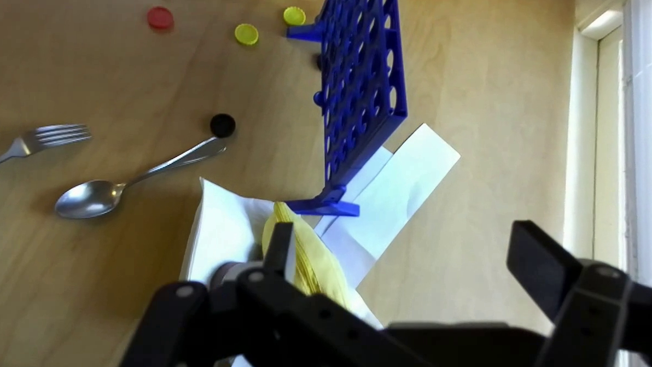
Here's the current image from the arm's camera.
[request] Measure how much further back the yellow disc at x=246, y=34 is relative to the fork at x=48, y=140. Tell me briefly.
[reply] The gap is 12.2 centimetres.
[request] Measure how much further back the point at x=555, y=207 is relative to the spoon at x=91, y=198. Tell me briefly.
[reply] The gap is 17.0 centimetres.
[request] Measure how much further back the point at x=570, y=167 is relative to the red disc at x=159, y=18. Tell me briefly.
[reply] The gap is 9.3 centimetres.
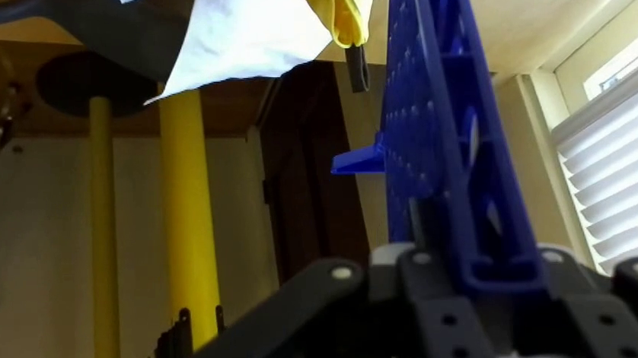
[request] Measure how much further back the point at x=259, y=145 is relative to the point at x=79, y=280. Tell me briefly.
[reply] The gap is 52.5 centimetres.
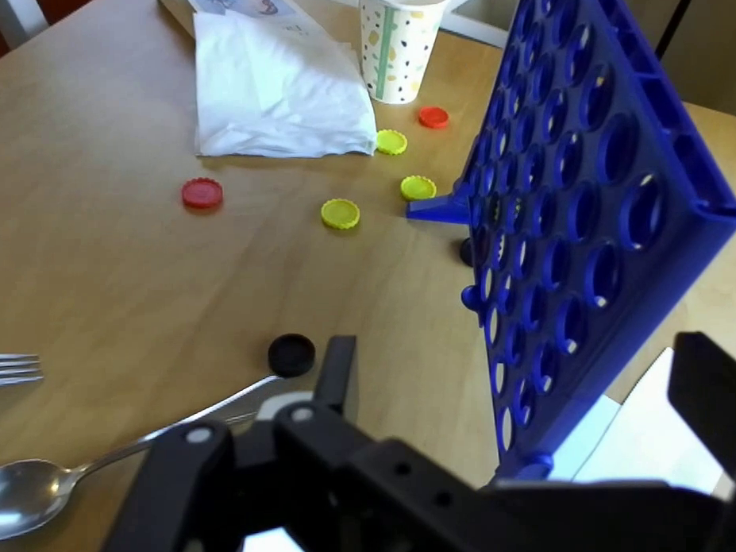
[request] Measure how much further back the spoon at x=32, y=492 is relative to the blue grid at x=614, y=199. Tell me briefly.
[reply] The gap is 10.3 centimetres.
